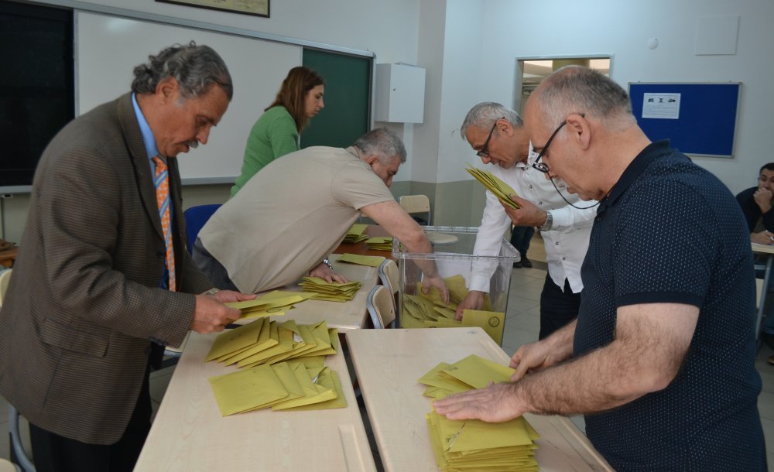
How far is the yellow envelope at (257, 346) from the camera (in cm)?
165.8
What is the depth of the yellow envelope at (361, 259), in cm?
310.9
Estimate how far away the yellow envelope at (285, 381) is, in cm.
152.5
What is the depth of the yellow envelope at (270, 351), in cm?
165.0
